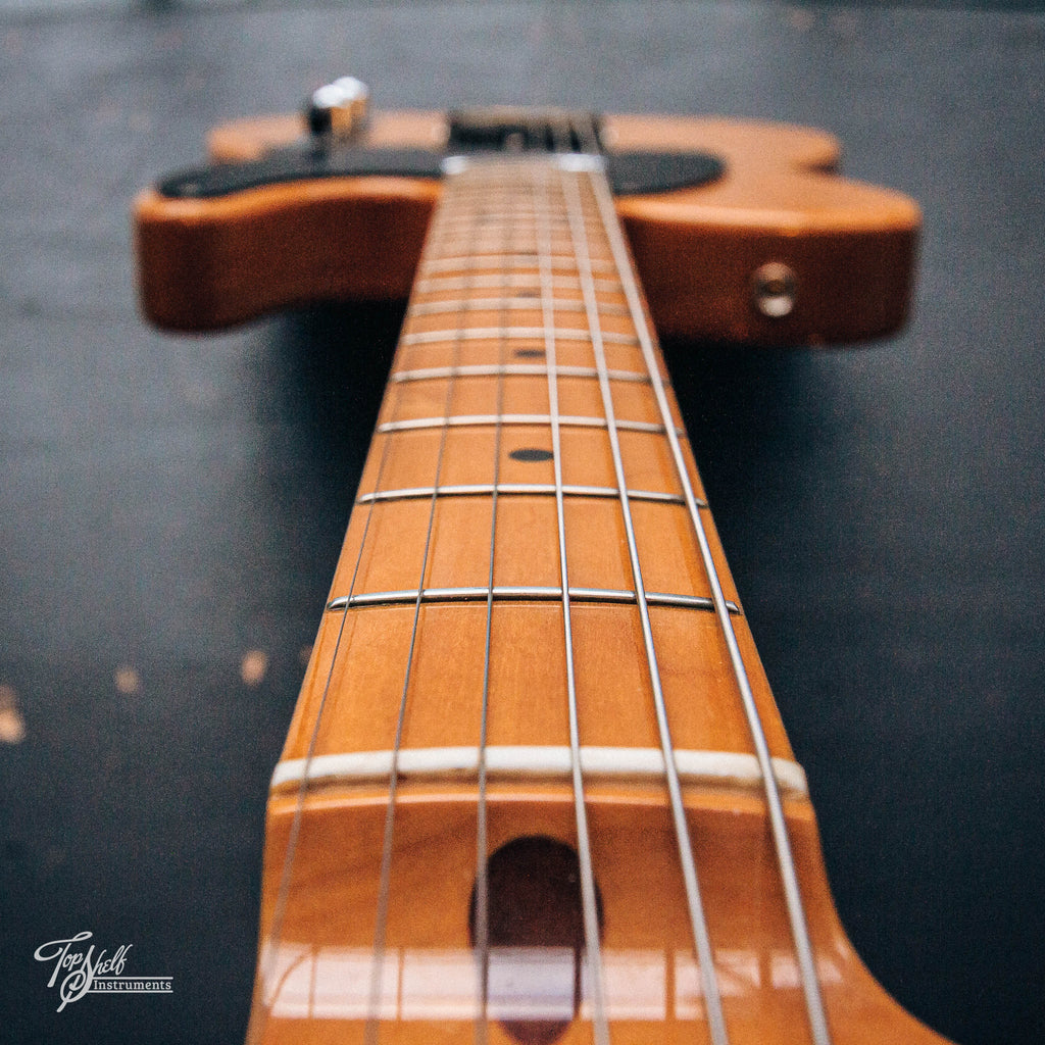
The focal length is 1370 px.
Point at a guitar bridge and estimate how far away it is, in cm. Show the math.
Pixel: (524, 130)
Edge pixels: (449, 129), (601, 131)
Span in pixels = sqrt((601 - 449)**2 + (131 - 129)**2) = 152 px
True span ~ 7.0 cm
Depth = focal length * true span / span in pixels = 1370 * 7.0 / 152 = 63.1 cm
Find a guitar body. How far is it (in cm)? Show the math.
Pixel: (659, 228)
Edge pixels: (137, 228), (915, 238)
Span in pixels = sqrt((915 - 137)**2 + (238 - 228)**2) = 778 px
True span ~ 27.7 cm
Depth = focal length * true span / span in pixels = 1370 * 27.7 / 778 = 48.8 cm
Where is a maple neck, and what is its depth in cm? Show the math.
Pixel: (531, 506)
Edge pixels: (518, 163), (539, 744)
Span in pixels = sqrt((539 - 518)**2 + (744 - 163)**2) = 581 px
True span ~ 11.3 cm
Depth = focal length * true span / span in pixels = 1370 * 11.3 / 581 = 26.6 cm
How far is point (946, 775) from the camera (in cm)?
35.6
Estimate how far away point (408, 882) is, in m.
0.199
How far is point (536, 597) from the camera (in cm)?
24.2
